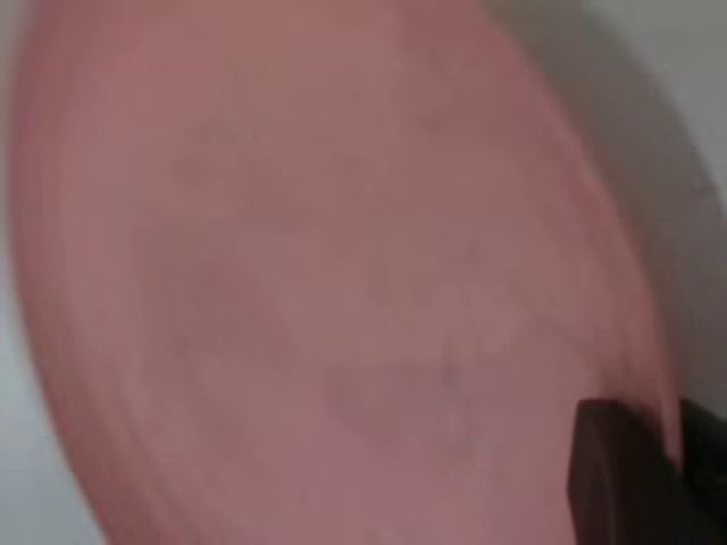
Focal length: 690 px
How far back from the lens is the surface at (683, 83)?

~12.0 centimeters

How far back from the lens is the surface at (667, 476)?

~9.8 centimeters

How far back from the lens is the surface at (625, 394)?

~12.6 centimeters

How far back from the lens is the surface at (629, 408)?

~12.7 centimeters

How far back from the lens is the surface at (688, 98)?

~12.0 centimeters

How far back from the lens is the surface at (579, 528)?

~11.8 centimeters

